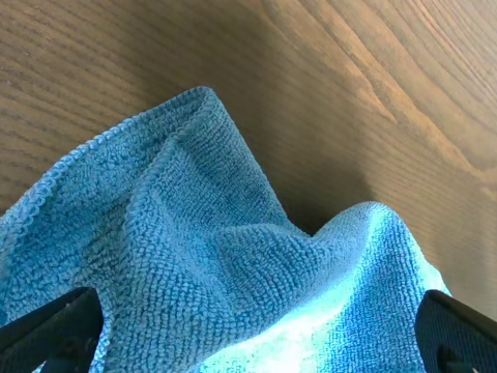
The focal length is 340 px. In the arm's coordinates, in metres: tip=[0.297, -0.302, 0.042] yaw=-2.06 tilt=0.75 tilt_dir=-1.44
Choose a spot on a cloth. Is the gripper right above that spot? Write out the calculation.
Cloth: at (150, 222)
Spot straight below the gripper: (214, 285)
Offset right in the image ~ -0.016 m
Offset up in the image ~ 0.020 m
Image right, in the arm's axes = (cos(yaw), sin(yaw)) = (cos(-2.06), sin(-2.06)) = (-0.470, -0.883)
Image up, in the arm's axes = (-sin(yaw), cos(yaw)) = (0.883, -0.470)
Move = offset right * image right + offset up * image up = -0.016 * (-0.470, -0.883) + 0.020 * (0.883, -0.470) = (0.025, 0.005) m
New position = tip + move = (0.297, -0.302) + (0.025, 0.005) = (0.322, -0.297) m
Distance to move = sqrt(0.025**2 + 0.005**2) = 0.025 m
Lined up (within 0.02 m)? 0.025 >= 0.02, so no
